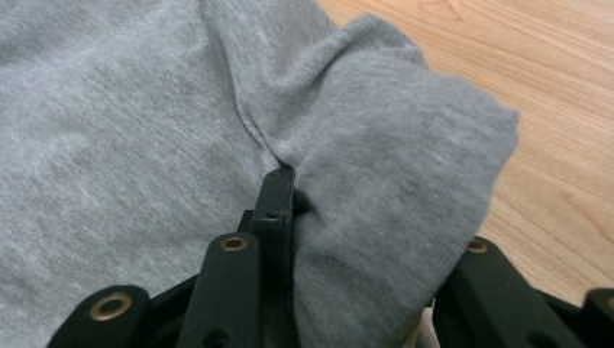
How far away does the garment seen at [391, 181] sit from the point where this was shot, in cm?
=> 6.8 cm
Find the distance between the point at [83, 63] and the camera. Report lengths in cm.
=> 12.0 cm
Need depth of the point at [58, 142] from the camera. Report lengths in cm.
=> 10.2 cm
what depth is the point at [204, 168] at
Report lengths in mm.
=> 102 mm
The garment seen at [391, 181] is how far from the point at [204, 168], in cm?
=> 6.2 cm
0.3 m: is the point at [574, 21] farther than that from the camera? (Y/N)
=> N
